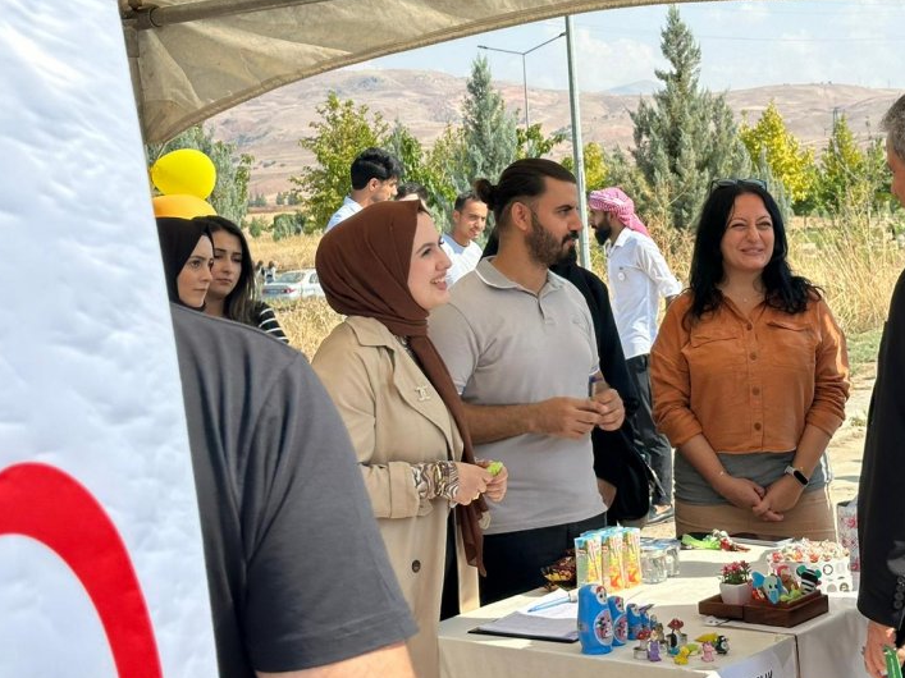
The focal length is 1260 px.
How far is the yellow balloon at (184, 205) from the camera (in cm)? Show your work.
Edge pixels: (153, 205), (214, 209)
True size: about 21.9 cm
Apparent size = sqrt((214 - 153)^2 + (209 - 205)^2) = 61 px
Distance = focal length * true size / apparent size = 1260 * 21.9 / 61 = 452.4 cm
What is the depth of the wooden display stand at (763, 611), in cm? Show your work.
Edge pixels: (699, 614), (828, 608)
True size: about 30.8 cm
Apparent size = sqrt((828 - 699)^2 + (614 - 608)^2) = 129 px
Distance = focal length * true size / apparent size = 1260 * 30.8 / 129 = 300.8 cm
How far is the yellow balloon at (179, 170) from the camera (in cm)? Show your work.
Edge pixels: (150, 174), (217, 174)
True size: about 27.6 cm
Apparent size = 217 - 150 = 67 px
Distance = focal length * true size / apparent size = 1260 * 27.6 / 67 = 519.0 cm
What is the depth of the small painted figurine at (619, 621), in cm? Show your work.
Edge pixels: (615, 595), (621, 646)
True size: about 11.8 cm
Apparent size = sqrt((621 - 615)^2 + (646 - 595)^2) = 51 px
Distance = focal length * true size / apparent size = 1260 * 11.8 / 51 = 291.5 cm
